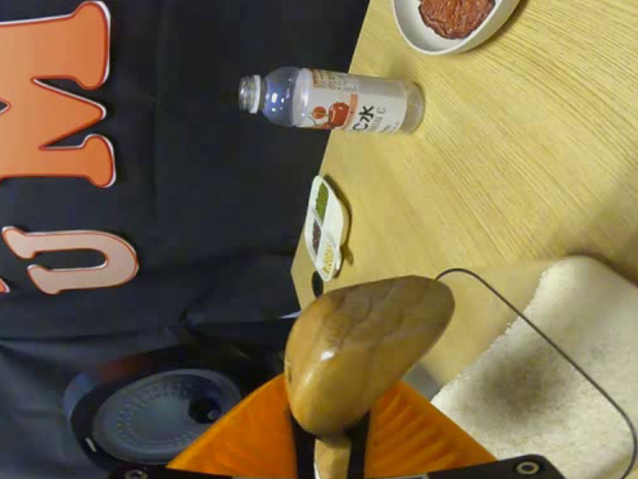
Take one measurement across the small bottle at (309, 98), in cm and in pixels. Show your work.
True span ~ 19.7 cm
Edges: (238, 91), (422, 110)
Span in the image = sqrt((422 - 238)**2 + (110 - 91)**2) = 185 px
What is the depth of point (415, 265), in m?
0.470
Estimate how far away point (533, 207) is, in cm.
29.6
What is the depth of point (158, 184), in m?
0.782
